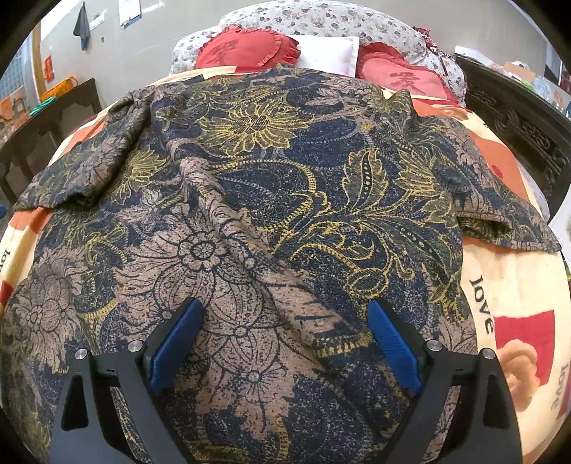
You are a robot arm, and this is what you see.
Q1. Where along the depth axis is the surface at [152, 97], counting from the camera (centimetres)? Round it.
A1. About 20 centimetres

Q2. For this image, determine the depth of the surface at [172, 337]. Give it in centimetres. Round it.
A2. About 7 centimetres

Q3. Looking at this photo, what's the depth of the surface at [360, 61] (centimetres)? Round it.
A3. About 57 centimetres

